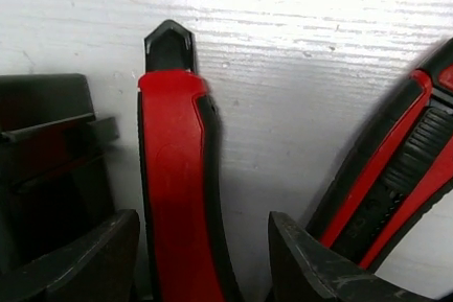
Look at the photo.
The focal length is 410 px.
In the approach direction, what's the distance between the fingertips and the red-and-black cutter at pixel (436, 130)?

0.8 inches

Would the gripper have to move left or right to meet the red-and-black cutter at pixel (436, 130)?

right

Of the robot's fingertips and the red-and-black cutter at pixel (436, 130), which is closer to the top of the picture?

the red-and-black cutter at pixel (436, 130)

